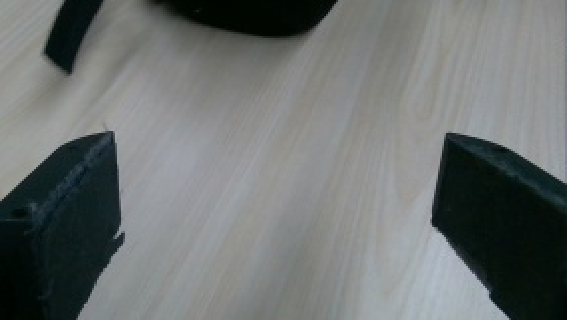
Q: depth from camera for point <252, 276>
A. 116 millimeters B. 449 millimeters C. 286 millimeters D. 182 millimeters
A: D.
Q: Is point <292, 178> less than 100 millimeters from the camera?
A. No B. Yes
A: A.
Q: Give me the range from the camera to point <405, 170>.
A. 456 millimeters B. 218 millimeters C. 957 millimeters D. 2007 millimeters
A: B.
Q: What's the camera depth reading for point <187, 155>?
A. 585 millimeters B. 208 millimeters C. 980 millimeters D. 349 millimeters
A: B.
